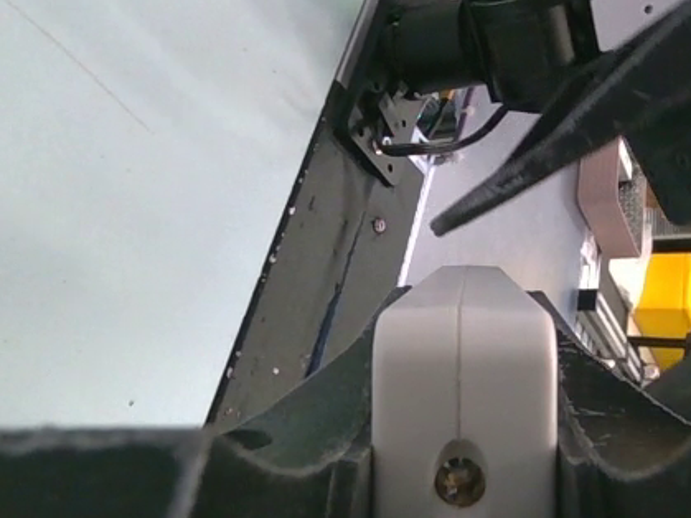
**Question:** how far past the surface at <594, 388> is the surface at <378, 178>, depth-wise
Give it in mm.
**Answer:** 401 mm

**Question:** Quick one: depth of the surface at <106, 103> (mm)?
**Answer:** 329 mm

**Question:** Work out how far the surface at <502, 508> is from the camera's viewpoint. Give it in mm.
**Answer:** 71 mm

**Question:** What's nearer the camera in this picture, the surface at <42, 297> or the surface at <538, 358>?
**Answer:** the surface at <538, 358>

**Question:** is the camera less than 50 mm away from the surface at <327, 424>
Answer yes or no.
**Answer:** no

